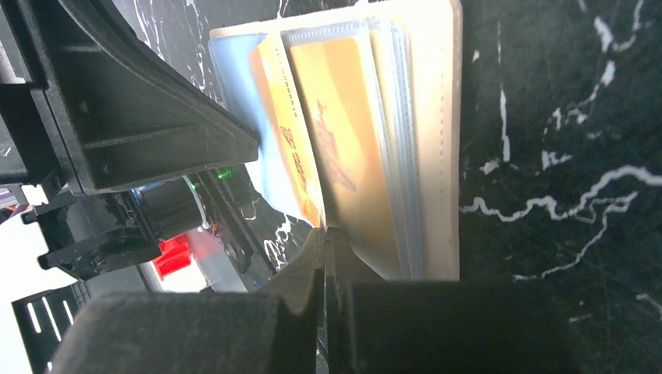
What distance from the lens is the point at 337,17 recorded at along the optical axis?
10.7 cm

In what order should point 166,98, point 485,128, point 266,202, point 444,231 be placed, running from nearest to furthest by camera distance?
point 485,128 < point 444,231 < point 166,98 < point 266,202

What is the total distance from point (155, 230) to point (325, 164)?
27.6cm

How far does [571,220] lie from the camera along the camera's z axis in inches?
3.03

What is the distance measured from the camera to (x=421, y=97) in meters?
0.09

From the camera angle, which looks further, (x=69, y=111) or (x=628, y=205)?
(x=69, y=111)

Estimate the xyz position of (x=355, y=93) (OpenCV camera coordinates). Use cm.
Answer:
(0.8, -3.2, 11.1)

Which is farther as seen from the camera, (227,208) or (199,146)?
(227,208)

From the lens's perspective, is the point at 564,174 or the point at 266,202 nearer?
the point at 564,174

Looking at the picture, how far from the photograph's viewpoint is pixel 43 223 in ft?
0.97

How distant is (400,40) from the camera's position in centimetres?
9.1

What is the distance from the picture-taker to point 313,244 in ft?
0.40

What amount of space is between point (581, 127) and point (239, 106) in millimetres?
167

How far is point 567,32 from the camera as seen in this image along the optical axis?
0.06 metres

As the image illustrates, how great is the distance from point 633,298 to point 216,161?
0.561 ft

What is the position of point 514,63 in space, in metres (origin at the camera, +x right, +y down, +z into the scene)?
(0.040, -0.028, 0.074)

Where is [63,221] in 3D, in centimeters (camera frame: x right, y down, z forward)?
(-24.0, 2.8, 30.0)

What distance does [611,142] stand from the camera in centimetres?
6.5

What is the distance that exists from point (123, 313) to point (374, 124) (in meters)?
0.09

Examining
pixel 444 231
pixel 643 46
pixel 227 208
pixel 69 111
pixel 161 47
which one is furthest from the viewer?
pixel 227 208

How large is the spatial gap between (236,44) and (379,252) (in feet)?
0.40

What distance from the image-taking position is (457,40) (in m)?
0.08

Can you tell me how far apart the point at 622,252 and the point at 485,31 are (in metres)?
0.06
